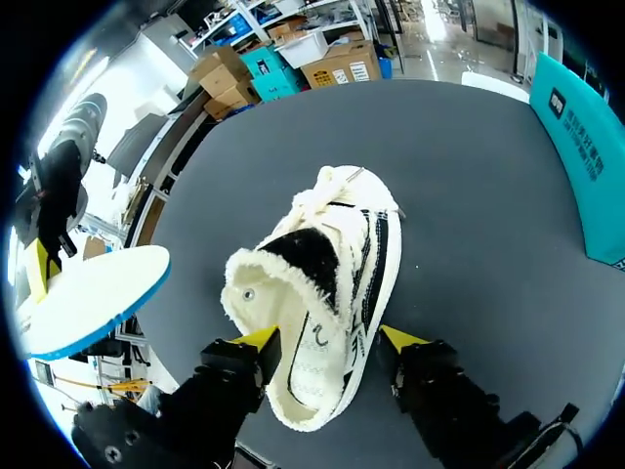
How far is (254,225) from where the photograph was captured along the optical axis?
0.923ft

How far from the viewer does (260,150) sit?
349mm

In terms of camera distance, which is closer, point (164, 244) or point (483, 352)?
point (483, 352)

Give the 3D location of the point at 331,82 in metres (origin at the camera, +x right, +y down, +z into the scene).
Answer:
(0.039, -1.174, 1.099)

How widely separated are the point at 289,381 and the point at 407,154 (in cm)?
28.5

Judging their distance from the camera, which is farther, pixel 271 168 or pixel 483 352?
pixel 271 168

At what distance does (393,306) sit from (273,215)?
7.53 inches

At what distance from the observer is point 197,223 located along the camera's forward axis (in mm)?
350

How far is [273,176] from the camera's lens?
11.93 inches

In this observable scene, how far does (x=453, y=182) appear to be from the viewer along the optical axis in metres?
0.196

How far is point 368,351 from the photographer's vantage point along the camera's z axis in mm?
160

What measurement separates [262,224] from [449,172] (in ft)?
0.838

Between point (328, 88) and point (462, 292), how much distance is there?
47.3 cm

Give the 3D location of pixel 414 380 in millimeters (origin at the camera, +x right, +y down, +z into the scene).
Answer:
(34, 50, 61)

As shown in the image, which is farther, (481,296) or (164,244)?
(164,244)

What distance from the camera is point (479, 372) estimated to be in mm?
126

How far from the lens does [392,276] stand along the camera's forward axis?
0.172m
